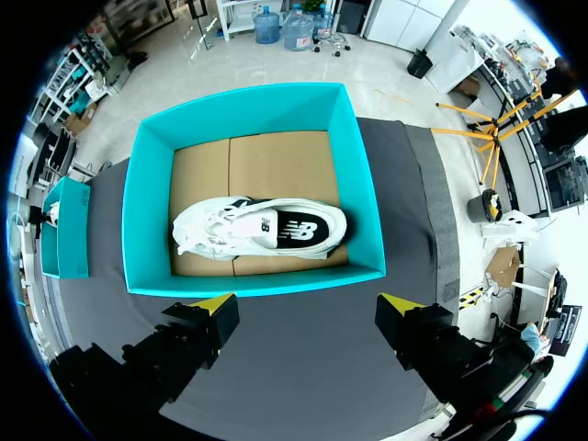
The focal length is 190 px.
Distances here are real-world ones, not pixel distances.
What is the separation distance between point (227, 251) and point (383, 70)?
2194 millimetres

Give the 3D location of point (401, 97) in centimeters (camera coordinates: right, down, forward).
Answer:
(86.8, -119.4, 135.2)

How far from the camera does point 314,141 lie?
14.65 inches

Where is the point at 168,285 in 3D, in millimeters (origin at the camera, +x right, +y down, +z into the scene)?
(-214, 90, 228)

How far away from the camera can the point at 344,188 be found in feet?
1.076

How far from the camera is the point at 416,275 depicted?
14.34 inches

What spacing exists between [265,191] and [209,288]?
202 millimetres

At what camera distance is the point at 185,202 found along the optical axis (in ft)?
1.101

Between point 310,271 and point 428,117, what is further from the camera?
point 428,117

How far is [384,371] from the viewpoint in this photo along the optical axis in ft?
1.087

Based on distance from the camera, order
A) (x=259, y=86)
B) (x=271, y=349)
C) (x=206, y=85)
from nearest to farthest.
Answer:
(x=259, y=86), (x=271, y=349), (x=206, y=85)

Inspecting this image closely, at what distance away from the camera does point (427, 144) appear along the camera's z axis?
0.413 m

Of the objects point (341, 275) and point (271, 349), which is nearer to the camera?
point (341, 275)

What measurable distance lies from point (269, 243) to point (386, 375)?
41.6 centimetres

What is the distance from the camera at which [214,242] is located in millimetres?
251

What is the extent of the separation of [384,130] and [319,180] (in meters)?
0.219

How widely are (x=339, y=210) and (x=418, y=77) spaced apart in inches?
94.07

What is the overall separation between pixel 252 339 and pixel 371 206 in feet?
1.058

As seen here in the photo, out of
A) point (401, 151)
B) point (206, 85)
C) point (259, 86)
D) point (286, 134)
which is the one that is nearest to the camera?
point (259, 86)

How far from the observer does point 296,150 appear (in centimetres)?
36.6

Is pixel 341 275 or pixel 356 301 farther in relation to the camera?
pixel 356 301

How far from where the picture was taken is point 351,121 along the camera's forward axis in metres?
0.244

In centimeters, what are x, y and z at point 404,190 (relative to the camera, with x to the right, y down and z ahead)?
(21.2, -7.8, 38.4)
